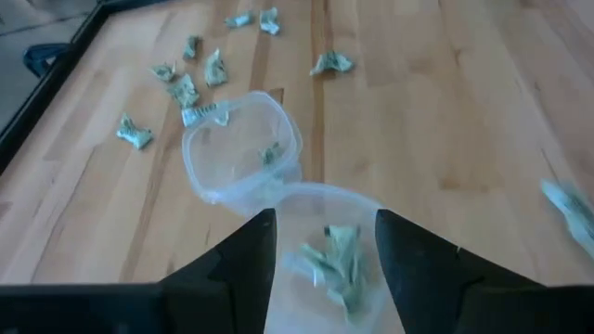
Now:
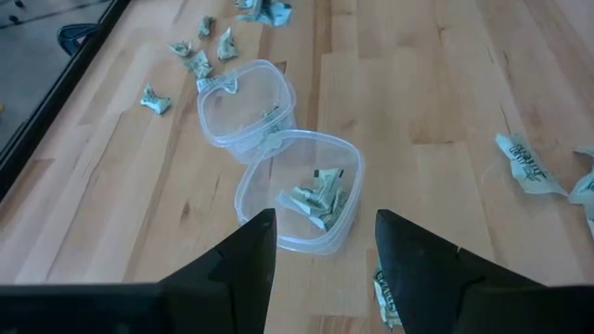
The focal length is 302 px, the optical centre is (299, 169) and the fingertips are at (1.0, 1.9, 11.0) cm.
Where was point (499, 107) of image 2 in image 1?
[539, 148]
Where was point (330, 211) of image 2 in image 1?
[349, 281]
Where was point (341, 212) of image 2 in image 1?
[362, 282]
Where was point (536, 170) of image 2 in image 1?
out of view
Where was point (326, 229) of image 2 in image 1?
[346, 306]
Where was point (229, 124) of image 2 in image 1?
[220, 165]
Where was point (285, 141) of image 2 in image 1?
[288, 195]
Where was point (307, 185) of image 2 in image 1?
[318, 244]
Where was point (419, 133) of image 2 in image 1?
[446, 178]
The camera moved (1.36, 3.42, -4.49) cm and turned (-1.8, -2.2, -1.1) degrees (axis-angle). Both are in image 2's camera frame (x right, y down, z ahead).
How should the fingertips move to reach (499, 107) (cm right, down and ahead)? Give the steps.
In image 1: (539, 148)
Lens distortion: small
Corrected for the turn = (539, 148) rotated by (1.8, 2.2, 1.1) degrees = (560, 142)
Shift in x = 560 - 499 = 61 px
Pixels from centre = 560 - 299 = 261 px
Depth = (focal length * move right - pixels from centre * move ahead) / shift = (302 * 1.36 - 261 * (-4.49)) / 61 = (410.72 - (-1171.89)) / 61 = 1582.61 / 61 = 25.9 cm
Right of the camera ≈ 17.4 cm
Down from the camera ≈ -5.5 cm
From the fingertips = (right, down, depth) - fingertips = (17.4, -5.5, 25.9) - (1.0, 1.9, 11.0) = (16.4, -7.4, 14.9) cm
Is that point where the fingertips would close? no
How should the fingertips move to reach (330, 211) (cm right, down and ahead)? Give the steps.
In image 1: (349, 281)
Lens distortion: small
Corrected for the turn = (349, 281) rotated by (1.8, 2.2, 1.1) degrees = (358, 272)
Shift in y = 272 - 211 = 61 px
Pixels from centre = 272 - 169 = 103 px
Depth = (focal length * move down - pixels from centre * move ahead) / shift = (302 * 3.42 - 103 * (-4.49)) / 61 = (1032.84 - (-462.47)) / 61 = 1495.31 / 61 = 24.5 cm
Right of the camera = (x - centre x) * depth / focal length = (330 - 299) * 24.5 / 302 = 2.5 cm
Down from the camera = (y - centre y) * depth / focal length = (211 - 169) * 24.5 / 302 = 3.4 cm
From the fingertips = (right, down, depth) - fingertips = (2.5, 3.4, 24.5) - (1.0, 1.9, 11.0) = (1.5, 1.5, 13.5) cm
Is that point where the fingertips would close? no
